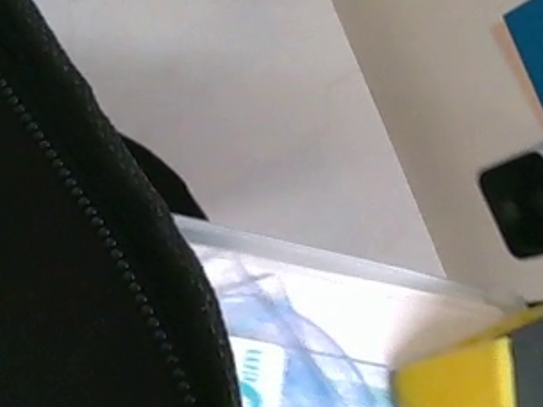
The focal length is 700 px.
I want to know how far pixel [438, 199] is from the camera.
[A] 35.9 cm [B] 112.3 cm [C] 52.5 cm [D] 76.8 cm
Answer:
[D] 76.8 cm
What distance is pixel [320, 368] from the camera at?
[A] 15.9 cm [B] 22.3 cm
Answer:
[B] 22.3 cm
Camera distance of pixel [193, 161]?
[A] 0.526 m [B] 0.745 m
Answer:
[A] 0.526 m
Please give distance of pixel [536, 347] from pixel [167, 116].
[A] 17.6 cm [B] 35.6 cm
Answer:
[B] 35.6 cm
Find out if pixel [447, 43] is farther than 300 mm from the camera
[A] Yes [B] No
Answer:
[A] Yes
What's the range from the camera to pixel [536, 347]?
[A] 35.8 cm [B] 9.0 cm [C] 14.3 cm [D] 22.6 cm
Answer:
[D] 22.6 cm
